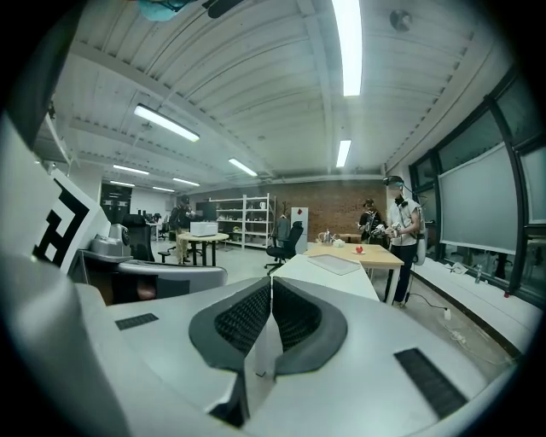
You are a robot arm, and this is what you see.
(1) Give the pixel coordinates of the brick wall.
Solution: [328, 210]
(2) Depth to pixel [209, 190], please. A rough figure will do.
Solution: Approximately 6.1 m.
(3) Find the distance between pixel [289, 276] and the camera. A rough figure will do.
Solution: Approximately 0.7 m.
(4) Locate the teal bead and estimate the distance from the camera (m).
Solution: No teal bead in view.
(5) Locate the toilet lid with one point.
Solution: Not in view.
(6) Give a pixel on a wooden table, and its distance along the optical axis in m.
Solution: [353, 253], 1.3 m
